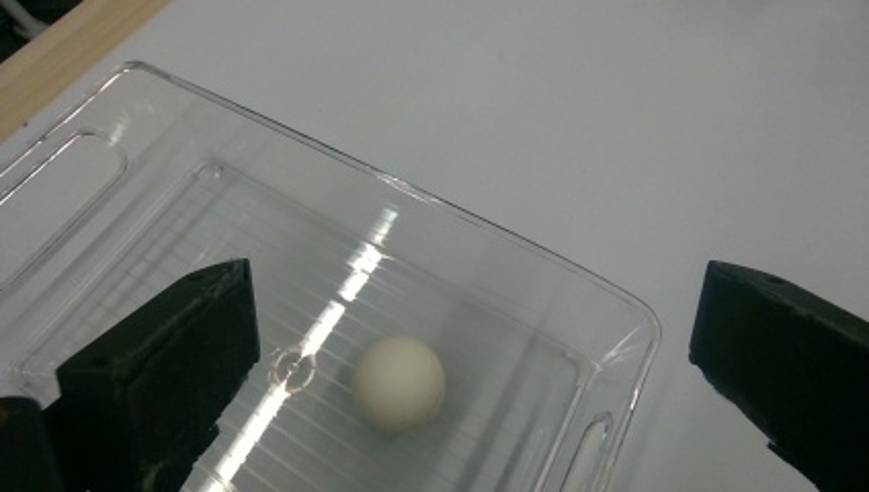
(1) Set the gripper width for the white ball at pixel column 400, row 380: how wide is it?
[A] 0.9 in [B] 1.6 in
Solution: [B] 1.6 in
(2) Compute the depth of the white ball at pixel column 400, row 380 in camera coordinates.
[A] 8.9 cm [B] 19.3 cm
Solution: [B] 19.3 cm
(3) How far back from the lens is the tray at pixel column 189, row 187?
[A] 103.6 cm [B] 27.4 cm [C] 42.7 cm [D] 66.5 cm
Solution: [B] 27.4 cm
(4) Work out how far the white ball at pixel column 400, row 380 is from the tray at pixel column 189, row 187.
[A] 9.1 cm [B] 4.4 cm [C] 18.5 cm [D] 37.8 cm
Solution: [C] 18.5 cm
